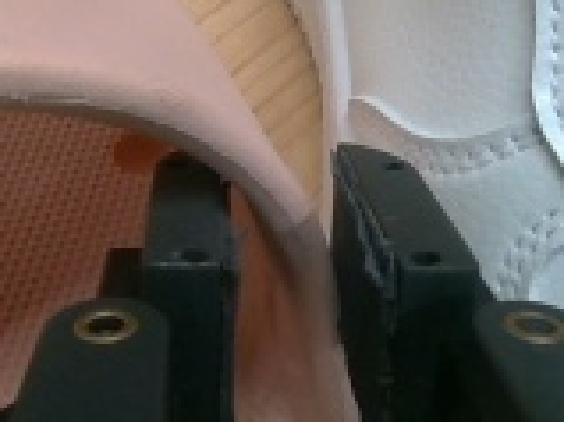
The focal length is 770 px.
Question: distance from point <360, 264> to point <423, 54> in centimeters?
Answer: 4.4 centimeters.

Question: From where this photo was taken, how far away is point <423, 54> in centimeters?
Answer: 11.9 centimeters.

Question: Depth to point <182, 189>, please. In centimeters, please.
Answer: 9.3 centimeters.

